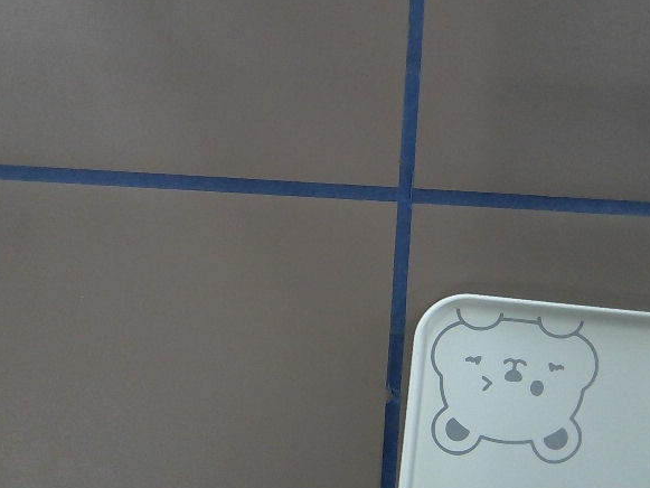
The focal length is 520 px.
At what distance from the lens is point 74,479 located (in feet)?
1.144

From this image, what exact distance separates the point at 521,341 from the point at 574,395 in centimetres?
5.2

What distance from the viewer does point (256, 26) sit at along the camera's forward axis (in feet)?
1.141

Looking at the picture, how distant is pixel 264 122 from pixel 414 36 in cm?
11.6

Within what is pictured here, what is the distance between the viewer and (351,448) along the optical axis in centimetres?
35.2

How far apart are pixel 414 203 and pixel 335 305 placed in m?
0.087

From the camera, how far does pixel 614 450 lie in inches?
13.96

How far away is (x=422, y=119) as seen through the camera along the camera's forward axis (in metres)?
0.351

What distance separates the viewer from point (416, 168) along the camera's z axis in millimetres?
352

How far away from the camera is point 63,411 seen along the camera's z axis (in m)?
0.348

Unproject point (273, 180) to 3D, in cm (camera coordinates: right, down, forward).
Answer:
(-3.5, -4.3, 35.0)

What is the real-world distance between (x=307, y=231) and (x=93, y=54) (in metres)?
0.185

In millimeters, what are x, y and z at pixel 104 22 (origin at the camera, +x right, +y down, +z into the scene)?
(-147, -148, 346)

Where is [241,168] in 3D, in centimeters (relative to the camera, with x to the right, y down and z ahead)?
(-5.6, -5.1, 34.9)

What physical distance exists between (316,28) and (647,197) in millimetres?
251

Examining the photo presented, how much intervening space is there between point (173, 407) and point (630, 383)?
1.017ft

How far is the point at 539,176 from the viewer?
353 millimetres

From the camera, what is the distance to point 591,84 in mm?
353
